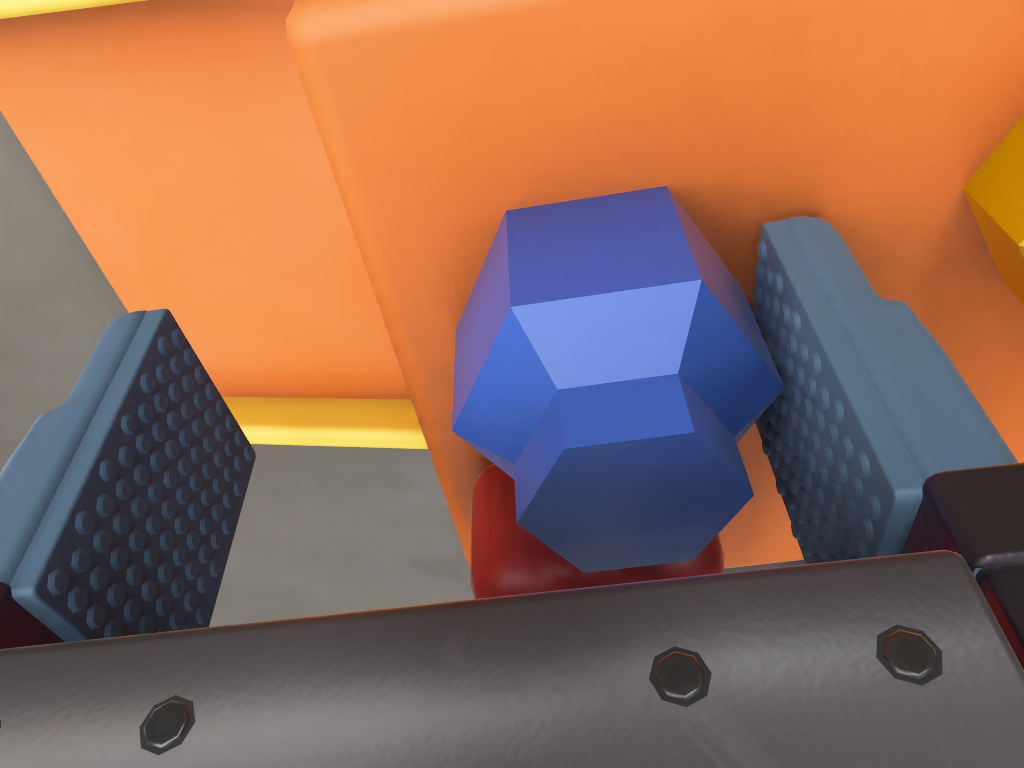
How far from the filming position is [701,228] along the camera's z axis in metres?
0.116

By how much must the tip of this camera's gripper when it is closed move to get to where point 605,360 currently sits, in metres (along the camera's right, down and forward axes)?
(0.018, 0.003, -0.037)

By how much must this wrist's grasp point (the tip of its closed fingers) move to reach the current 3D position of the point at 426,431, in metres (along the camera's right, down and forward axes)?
(-0.011, 0.015, 0.015)

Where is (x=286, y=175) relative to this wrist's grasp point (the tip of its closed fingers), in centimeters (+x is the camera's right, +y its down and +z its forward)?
(-4.9, -4.6, 5.2)

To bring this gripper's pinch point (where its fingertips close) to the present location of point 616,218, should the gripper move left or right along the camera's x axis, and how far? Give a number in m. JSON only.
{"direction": "right", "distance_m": 0.021}

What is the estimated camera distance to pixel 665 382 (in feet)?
0.302

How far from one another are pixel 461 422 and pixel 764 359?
0.142ft

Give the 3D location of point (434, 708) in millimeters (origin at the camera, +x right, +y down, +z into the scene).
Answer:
(-6, 26, 61)

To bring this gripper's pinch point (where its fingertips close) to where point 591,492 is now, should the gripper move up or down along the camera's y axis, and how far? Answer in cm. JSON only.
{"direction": "down", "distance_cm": 1.9}

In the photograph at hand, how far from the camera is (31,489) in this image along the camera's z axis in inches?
3.74

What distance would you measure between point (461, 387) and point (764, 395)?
43 mm

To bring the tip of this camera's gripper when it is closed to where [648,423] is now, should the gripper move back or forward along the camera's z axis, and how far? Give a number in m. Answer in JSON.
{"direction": "back", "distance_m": 0.043}

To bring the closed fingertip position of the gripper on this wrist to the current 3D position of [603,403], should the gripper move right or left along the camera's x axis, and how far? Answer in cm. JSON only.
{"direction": "right", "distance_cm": 1.7}

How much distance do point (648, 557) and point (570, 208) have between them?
5.1 cm

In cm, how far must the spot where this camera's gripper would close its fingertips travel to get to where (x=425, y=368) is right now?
1.0

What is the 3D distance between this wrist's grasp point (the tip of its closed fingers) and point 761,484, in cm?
7.0

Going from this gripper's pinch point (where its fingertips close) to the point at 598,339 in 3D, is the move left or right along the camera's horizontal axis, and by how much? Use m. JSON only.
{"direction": "right", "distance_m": 0.017}

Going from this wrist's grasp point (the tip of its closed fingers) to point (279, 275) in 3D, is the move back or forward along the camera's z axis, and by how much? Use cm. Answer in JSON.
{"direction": "forward", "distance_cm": 7.6}

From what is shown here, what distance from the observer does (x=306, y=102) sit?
0.169 m

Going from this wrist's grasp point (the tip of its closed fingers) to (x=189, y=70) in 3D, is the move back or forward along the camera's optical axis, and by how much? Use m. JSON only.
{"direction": "forward", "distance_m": 0.037}
